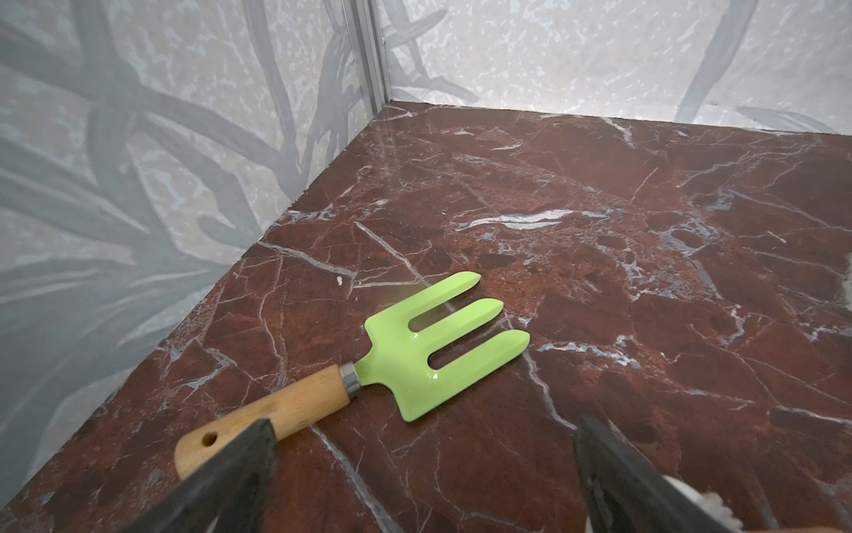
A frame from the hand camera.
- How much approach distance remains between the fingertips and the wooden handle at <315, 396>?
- Around 4.9 cm
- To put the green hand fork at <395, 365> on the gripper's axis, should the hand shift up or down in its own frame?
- Down
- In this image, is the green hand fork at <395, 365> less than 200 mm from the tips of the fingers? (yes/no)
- Yes
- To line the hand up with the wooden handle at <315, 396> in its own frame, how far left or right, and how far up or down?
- Left 5.8 cm, down 4.1 cm
